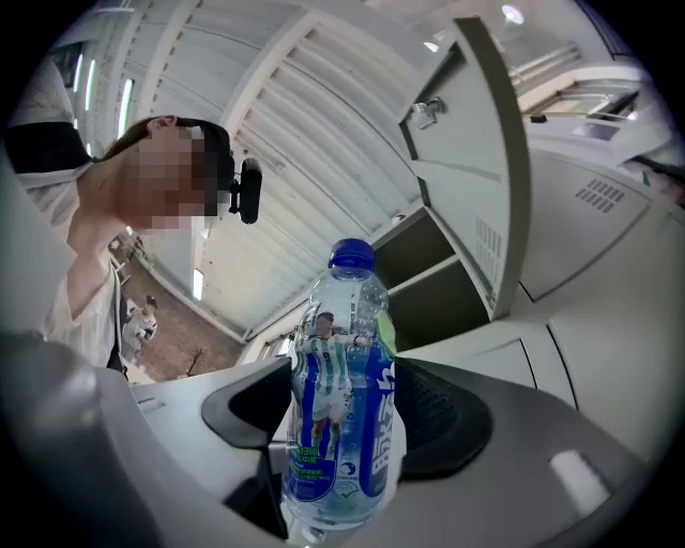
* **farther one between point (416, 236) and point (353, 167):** Point (353, 167).
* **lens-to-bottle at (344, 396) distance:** 8.2 cm.
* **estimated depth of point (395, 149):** 111.7 cm.
